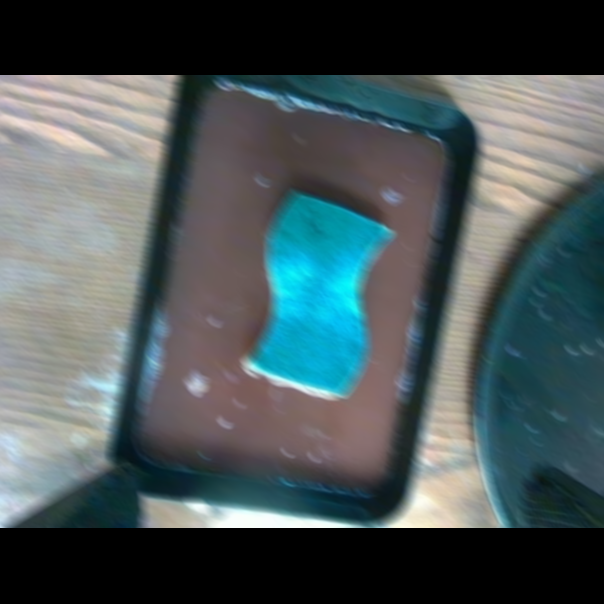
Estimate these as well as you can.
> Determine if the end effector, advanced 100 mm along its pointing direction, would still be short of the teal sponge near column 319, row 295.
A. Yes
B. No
A. Yes
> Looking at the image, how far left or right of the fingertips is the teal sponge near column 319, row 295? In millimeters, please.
9 mm to the left
